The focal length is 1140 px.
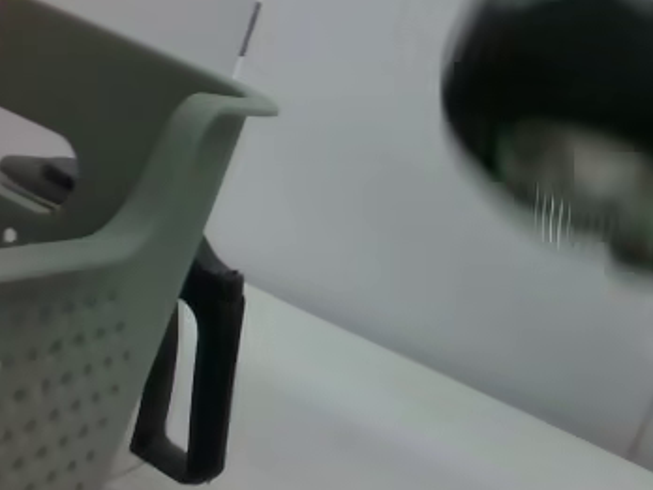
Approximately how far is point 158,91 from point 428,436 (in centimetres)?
41.0

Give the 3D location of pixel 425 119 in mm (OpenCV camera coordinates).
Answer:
(74, -94, 855)

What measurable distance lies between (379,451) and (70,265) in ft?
1.45

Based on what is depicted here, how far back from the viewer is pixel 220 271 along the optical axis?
0.47 m

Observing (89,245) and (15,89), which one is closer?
(89,245)

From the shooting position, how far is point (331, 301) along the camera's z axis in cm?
89.5

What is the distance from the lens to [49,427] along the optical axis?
28.0cm

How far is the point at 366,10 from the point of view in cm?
85.9

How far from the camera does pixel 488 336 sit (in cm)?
85.8

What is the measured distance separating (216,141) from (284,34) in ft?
1.99

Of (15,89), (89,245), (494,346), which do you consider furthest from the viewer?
(494,346)

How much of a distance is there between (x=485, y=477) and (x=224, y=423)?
0.817 feet

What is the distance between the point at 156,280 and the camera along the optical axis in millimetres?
304

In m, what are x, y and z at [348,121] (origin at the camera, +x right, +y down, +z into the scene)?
(0.017, -0.094, 0.873)

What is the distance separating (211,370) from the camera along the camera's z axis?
1.535ft

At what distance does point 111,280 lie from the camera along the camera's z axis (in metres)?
0.28

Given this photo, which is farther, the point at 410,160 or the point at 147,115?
the point at 410,160

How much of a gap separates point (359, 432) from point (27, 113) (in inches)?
14.07

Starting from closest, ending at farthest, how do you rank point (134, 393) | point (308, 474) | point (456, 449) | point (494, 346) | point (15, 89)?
point (134, 393)
point (15, 89)
point (308, 474)
point (456, 449)
point (494, 346)

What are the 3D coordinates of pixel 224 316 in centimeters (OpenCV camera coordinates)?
(-4.1, 2.9, 46.4)

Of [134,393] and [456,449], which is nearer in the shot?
[134,393]

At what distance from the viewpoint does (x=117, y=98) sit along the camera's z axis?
1.180ft

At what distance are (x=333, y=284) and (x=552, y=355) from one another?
0.18m
